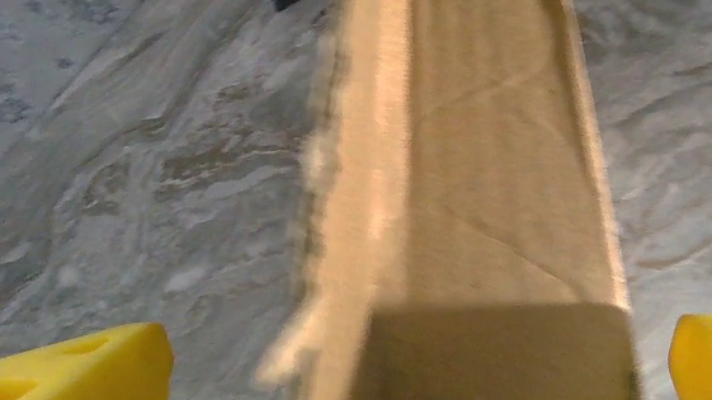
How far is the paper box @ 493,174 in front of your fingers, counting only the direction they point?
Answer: 2.1 centimetres ahead.
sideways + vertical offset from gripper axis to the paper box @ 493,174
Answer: It's 1.5 centimetres to the right and 2.6 centimetres up.
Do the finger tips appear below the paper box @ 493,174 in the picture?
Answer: Yes.
